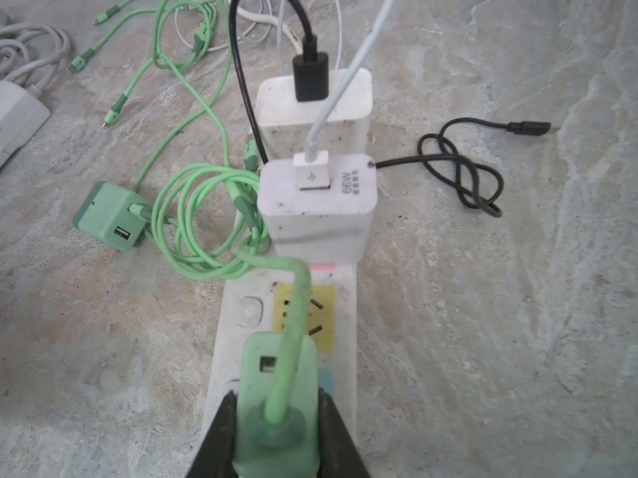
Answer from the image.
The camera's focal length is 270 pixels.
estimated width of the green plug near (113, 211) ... 5 cm.
